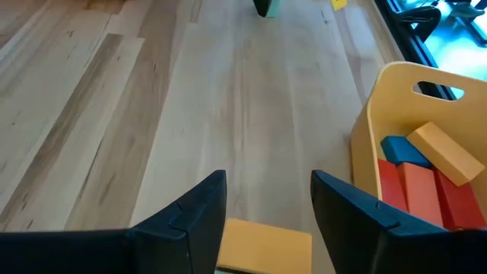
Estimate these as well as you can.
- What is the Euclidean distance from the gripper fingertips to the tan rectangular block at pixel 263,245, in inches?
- 2.9 in.
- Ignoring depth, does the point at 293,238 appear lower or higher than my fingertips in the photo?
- Lower.
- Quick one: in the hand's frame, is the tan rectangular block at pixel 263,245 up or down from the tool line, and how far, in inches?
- 2.6 in down.
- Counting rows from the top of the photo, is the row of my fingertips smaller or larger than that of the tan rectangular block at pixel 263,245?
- Smaller.
